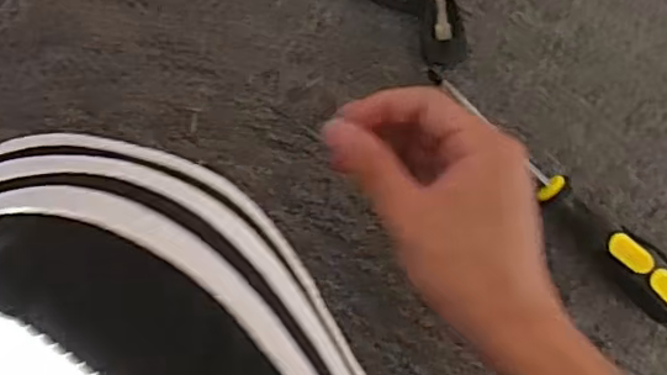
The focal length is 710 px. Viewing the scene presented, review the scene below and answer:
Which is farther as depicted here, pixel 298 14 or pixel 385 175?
pixel 298 14

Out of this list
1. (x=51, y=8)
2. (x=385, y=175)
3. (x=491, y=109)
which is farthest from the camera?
(x=491, y=109)

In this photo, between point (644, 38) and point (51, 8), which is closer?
point (51, 8)

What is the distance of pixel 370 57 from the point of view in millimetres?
407

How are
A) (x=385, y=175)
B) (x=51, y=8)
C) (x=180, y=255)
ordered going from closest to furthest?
(x=180, y=255), (x=385, y=175), (x=51, y=8)

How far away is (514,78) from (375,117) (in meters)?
0.141

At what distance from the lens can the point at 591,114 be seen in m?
0.434

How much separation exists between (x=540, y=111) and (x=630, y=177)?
0.069 metres

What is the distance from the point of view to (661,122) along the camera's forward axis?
44.4 cm

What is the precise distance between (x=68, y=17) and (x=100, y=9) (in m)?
0.018

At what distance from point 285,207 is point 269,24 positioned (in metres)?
0.104

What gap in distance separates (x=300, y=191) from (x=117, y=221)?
9.26 inches

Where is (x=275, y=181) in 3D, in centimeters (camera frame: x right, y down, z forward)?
(-3.3, -0.3, 39.5)

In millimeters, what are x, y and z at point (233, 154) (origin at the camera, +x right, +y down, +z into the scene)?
(-56, -18, 390)

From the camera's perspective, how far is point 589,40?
0.435 meters

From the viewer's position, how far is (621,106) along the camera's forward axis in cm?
43.8

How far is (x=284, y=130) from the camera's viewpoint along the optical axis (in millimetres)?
398

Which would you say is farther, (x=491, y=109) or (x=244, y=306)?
(x=491, y=109)

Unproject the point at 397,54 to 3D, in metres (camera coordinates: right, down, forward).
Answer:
(0.036, -0.076, 0.409)

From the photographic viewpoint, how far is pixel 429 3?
40.6cm

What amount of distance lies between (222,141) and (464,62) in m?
0.148

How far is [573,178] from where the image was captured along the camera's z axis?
433mm

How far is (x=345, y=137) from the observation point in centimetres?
31.3
